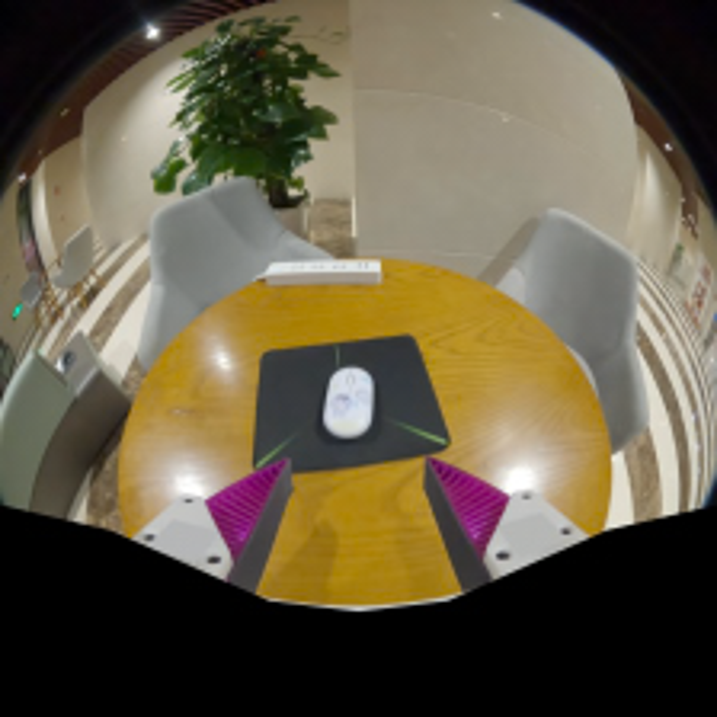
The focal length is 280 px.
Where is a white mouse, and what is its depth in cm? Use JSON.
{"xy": [350, 398], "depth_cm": 34.4}
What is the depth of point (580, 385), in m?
0.37
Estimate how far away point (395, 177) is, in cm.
77.8
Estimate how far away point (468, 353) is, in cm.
42.6
